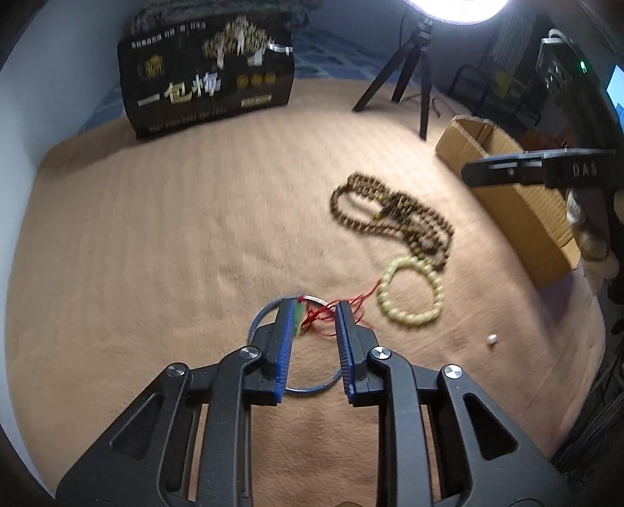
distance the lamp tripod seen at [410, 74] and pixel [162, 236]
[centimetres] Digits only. 44.5
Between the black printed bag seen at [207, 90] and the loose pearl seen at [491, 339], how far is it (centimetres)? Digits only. 42.1
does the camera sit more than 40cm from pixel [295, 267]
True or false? false
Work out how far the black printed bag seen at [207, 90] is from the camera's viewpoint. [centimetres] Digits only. 23.9
